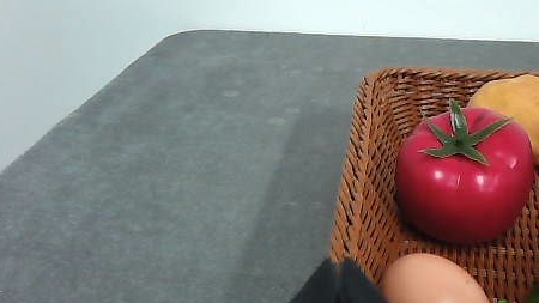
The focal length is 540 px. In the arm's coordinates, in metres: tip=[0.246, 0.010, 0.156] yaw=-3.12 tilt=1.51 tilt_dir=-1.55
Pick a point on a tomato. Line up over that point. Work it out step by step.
Tomato: at (466, 177)
Going straight down, the gripper lands: below the picture
Error right in the picture ≈ 0.069 m
Error up in the picture ≈ 0.166 m
Picture right, in the arm's axes = (cos(yaw), sin(yaw)) = (cos(-3.12), sin(-3.12)) = (-1.000, -0.022)
Picture up, in the arm's axes = (-sin(yaw), cos(yaw)) = (0.022, -1.000)
Move = error right × picture right + error up × picture up = 0.069 × (-1.000, -0.022) + 0.166 × (0.022, -1.000) = (-0.065, -0.168) m
Goal = tip + move = (0.246, 0.010) + (-0.065, -0.168) = (0.181, -0.158) m
Distance to move = √((-0.065)² + (-0.168)²) = 0.180 m
Already lined up (within 0.02 m)? 0.180 ≥ 0.02, so no
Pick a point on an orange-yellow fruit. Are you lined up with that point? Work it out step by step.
Orange-yellow fruit: at (537, 116)
Going straight down, the gripper lands: below the picture
Error right in the picture ≈ 0.134 m
Error up in the picture ≈ 0.252 m
Picture right, in the arm's axes = (cos(yaw), sin(yaw)) = (cos(-3.12), sin(-3.12)) = (-1.000, -0.022)
Picture up, in the arm's axes = (-sin(yaw), cos(yaw)) = (0.022, -1.000)
Move = error right × picture right + error up × picture up = 0.134 × (-1.000, -0.022) + 0.252 × (0.022, -1.000) = (-0.128, -0.255) m
Goal = tip + move = (0.246, 0.010) + (-0.128, -0.255) = (0.118, -0.245) m
Distance to move = √((-0.128)² + (-0.255)²) = 0.285 m
Lined up (within 0.02 m)? 0.285 ≥ 0.02, so no
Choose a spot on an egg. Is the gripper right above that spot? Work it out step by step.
Egg: at (434, 294)
Going straight down, the gripper lands: below the picture
Error right in the picture ≈ 0.041 m
Error up in the picture ≈ 0.095 m
Picture right, in the arm's axes = (cos(yaw), sin(yaw)) = (cos(-3.12), sin(-3.12)) = (-1.000, -0.022)
Picture up, in the arm's axes = (-sin(yaw), cos(yaw)) = (0.022, -1.000)
Move = error right × picture right + error up × picture up = 0.041 × (-1.000, -0.022) + 0.095 × (0.022, -1.000) = (-0.039, -0.096) m
Goal = tip + move = (0.246, 0.010) + (-0.039, -0.096) = (0.207, -0.086) m
Distance to move = √((-0.039)² + (-0.096)²) = 0.104 m
Lined up (within 0.02 m)? 0.104 ≥ 0.02, so no
